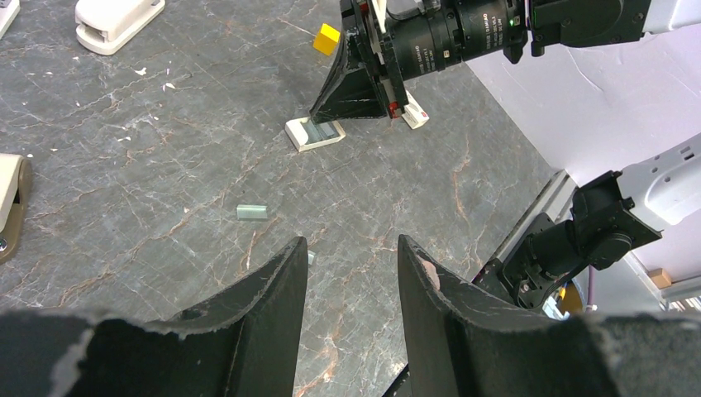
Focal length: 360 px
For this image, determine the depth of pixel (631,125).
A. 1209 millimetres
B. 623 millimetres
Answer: B
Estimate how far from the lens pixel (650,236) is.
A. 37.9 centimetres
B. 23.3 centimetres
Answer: A
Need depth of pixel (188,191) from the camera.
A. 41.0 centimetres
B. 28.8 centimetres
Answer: B
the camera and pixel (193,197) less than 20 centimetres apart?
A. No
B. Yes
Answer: A
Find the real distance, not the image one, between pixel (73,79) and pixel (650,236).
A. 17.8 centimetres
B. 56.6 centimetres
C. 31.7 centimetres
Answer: B
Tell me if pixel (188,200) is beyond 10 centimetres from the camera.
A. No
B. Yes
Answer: B
